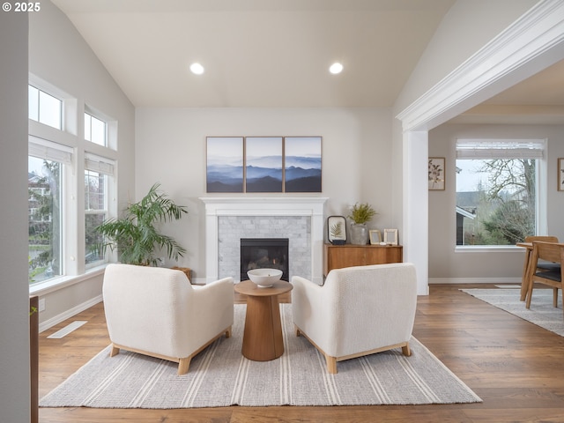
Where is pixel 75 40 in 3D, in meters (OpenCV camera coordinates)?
(-2.37, -1.97, 3.48)

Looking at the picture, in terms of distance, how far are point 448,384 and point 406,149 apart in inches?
123

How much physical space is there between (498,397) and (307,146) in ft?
12.4

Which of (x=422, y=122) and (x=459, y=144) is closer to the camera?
(x=422, y=122)

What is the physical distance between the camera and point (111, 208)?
14.1 ft

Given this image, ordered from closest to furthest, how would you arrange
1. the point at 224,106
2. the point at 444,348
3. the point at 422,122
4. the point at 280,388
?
the point at 280,388, the point at 444,348, the point at 422,122, the point at 224,106

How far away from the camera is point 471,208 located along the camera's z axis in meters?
5.05

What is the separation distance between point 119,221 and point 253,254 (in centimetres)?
195

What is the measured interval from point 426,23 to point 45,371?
4935mm

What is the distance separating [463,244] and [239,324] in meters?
3.96

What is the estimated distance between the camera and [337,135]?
486cm

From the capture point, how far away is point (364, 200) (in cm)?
487

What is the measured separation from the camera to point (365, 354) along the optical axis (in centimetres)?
227

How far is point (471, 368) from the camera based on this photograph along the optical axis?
2283mm

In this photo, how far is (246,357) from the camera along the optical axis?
7.99ft

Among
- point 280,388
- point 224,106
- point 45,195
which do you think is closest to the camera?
point 280,388

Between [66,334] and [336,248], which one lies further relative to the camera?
[336,248]

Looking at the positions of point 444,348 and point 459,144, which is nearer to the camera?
point 444,348

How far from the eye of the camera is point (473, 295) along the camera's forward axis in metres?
4.16

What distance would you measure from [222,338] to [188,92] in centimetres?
349

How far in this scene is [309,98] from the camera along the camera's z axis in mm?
4637

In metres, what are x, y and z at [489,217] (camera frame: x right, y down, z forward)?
(3.45, 0.10, 5.04)

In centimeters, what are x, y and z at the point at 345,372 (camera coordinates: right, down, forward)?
(47, 117, 222)
